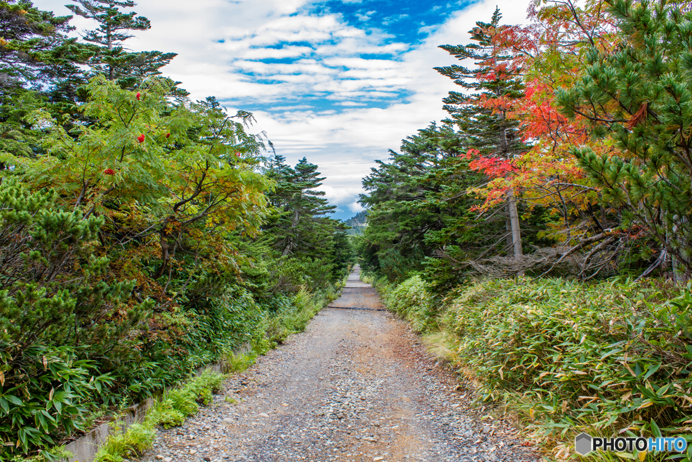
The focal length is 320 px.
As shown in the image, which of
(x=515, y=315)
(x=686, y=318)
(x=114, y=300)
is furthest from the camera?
(x=515, y=315)

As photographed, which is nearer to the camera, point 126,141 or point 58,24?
point 126,141

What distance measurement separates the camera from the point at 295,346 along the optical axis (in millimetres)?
8646

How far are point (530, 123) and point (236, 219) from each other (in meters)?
6.56

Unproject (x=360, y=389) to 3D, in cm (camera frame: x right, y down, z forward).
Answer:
(26, 274, 553)

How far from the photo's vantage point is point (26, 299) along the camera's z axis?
102 inches

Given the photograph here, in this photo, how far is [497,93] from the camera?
9.58 metres

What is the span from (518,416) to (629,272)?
3.65 meters

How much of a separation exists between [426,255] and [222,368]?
12522 millimetres

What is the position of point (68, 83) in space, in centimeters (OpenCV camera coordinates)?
(-1069, -570, 1240)

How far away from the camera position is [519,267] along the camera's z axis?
7.17 metres

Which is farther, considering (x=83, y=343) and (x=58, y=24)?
(x=58, y=24)

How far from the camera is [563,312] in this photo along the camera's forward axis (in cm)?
412

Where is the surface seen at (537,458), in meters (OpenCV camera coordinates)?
(1.83, 2.18, 3.06)

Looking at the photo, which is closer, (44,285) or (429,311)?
(44,285)

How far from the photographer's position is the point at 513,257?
26.2 ft

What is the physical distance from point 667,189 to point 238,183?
4.93m

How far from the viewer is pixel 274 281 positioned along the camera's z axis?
1091cm

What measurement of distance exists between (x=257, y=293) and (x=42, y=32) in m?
13.7

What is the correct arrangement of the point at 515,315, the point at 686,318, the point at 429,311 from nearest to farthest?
the point at 686,318 → the point at 515,315 → the point at 429,311

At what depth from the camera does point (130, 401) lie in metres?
3.91

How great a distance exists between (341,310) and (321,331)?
4.83 m

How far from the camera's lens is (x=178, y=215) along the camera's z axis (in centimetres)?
501
